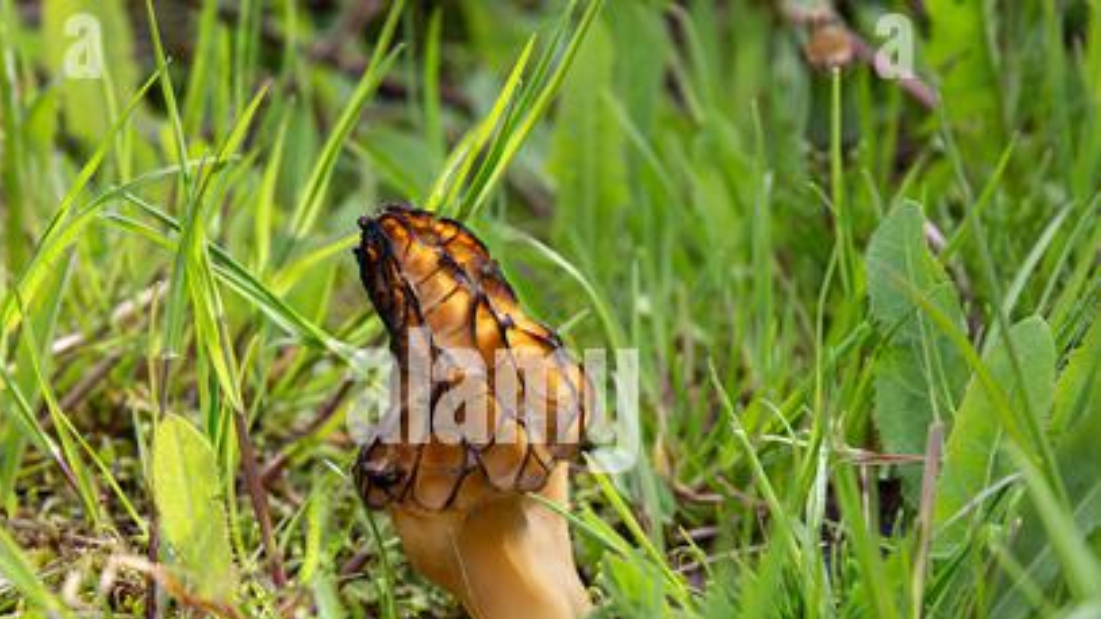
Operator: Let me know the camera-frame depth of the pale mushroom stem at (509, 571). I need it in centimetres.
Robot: about 45.9 cm
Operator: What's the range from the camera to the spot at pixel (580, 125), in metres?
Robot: about 0.618 m
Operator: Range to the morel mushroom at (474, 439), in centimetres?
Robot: about 44.7 cm
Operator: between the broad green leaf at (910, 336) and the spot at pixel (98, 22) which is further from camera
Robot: the spot at pixel (98, 22)
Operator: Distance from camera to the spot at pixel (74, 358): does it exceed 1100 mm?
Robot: nope
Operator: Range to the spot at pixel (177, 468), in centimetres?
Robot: about 44.6 cm
